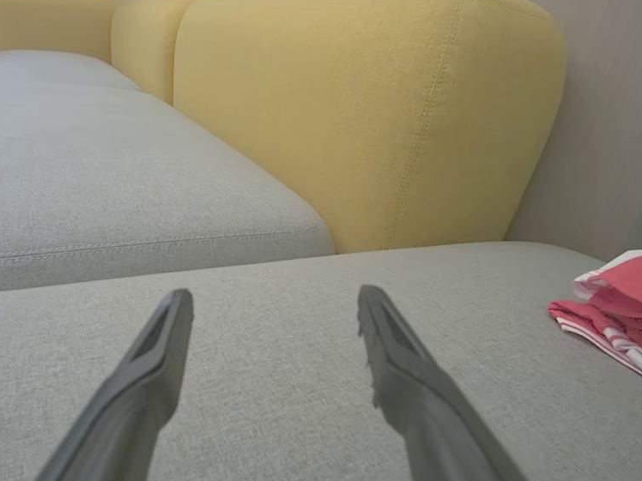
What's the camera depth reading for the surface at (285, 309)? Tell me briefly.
Its depth is about 31.2 cm.
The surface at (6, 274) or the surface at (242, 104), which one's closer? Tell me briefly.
That would be the surface at (6, 274).
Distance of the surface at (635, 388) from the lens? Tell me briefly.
I'd say 30.6 cm.
